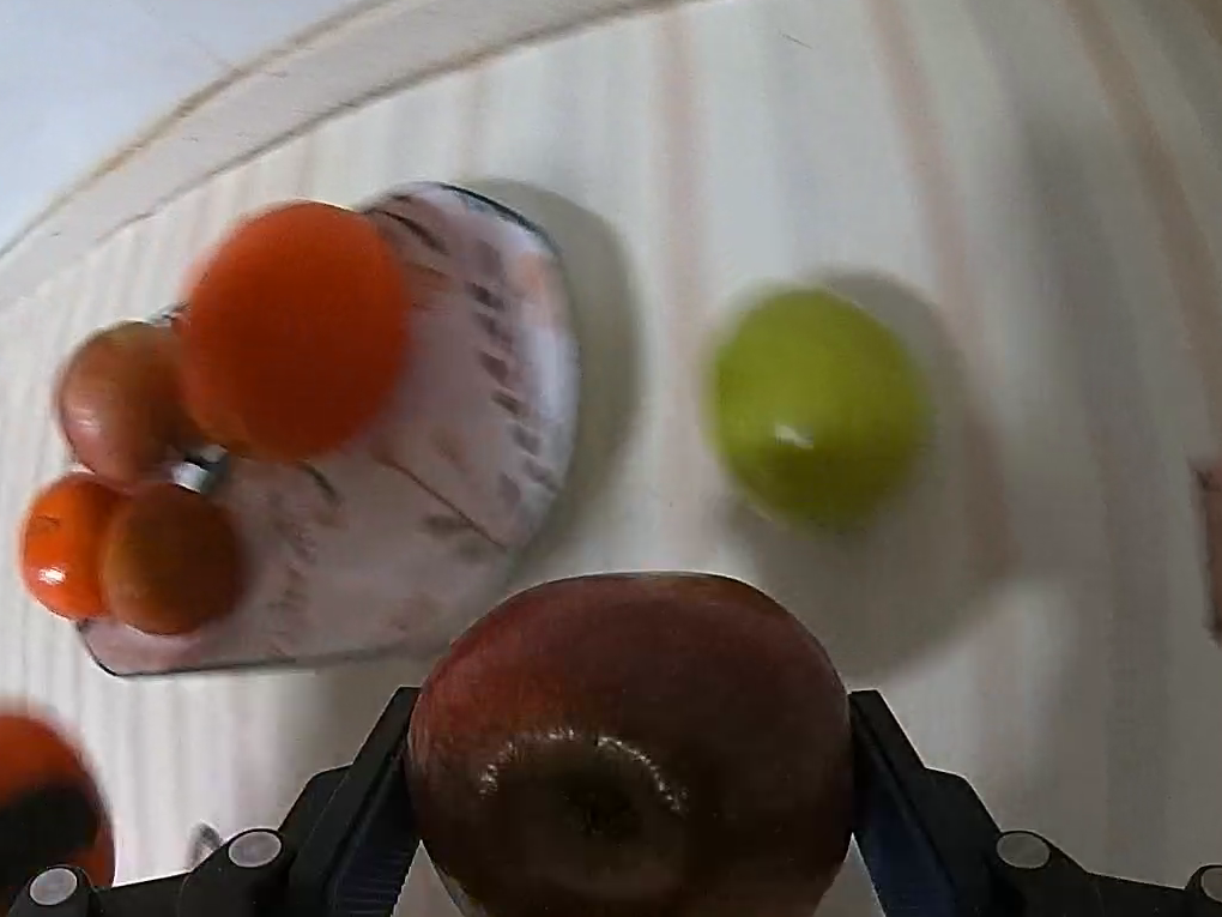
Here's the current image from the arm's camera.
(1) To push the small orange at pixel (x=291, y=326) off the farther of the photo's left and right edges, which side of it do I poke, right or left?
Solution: left
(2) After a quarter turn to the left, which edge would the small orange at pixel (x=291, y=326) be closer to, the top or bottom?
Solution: bottom
